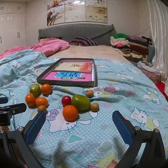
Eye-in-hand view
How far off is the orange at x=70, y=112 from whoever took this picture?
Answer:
Approximately 0.172 metres.
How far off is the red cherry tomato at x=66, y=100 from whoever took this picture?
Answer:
Approximately 0.210 metres.
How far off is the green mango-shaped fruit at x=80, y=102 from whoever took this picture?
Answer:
Approximately 0.198 metres.
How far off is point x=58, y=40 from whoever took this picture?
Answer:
Approximately 1.399 metres.
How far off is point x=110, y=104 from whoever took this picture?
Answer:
Approximately 0.213 metres.
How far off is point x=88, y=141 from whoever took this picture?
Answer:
Approximately 0.125 metres.
